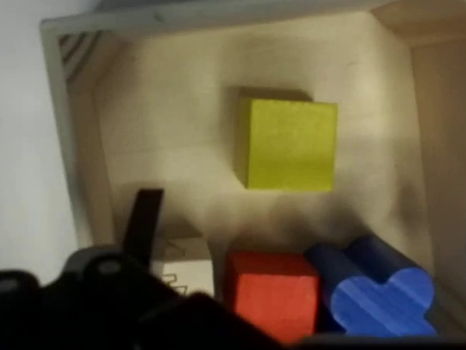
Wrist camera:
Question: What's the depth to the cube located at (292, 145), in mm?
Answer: 192 millimetres

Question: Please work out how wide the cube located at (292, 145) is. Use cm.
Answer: 3.0 centimetres

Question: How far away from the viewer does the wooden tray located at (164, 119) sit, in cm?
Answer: 21.7 centimetres

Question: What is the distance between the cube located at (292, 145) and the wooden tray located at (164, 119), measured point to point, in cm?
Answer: 5.2 centimetres

